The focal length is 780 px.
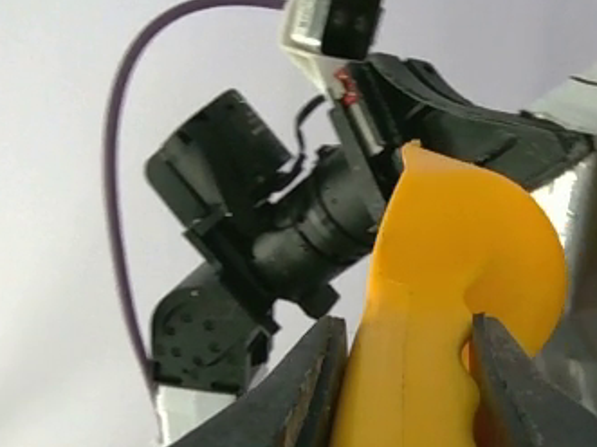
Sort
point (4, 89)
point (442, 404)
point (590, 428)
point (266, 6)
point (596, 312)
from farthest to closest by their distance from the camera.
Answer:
point (4, 89) > point (266, 6) > point (596, 312) > point (442, 404) > point (590, 428)

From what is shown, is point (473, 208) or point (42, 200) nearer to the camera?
point (473, 208)

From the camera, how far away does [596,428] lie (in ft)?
0.280

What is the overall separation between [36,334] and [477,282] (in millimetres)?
818

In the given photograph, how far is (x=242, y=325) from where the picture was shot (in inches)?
17.95

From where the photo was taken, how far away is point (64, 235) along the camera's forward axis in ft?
2.859

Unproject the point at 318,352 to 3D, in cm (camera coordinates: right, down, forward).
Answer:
(0.3, 2.0, 12.0)

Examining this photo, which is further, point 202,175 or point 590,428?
point 202,175

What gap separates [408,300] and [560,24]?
0.631m

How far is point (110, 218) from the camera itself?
84.6cm

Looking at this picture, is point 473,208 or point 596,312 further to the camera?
point 596,312

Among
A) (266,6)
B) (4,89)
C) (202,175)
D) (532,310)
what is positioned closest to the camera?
(532,310)

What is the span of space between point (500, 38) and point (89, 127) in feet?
1.392

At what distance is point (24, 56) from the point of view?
2.741 ft

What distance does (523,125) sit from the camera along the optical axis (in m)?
0.346

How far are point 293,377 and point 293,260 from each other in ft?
1.097

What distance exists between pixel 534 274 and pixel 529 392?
0.253 feet

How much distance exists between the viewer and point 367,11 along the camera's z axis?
16.76 inches

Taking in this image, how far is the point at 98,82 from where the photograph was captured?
82.4 centimetres

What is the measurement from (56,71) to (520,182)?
60.6 cm

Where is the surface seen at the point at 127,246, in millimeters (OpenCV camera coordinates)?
(-176, 24, 856)

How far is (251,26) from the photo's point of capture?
2.544ft

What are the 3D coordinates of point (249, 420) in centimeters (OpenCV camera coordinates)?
(-0.5, 2.3, 9.4)
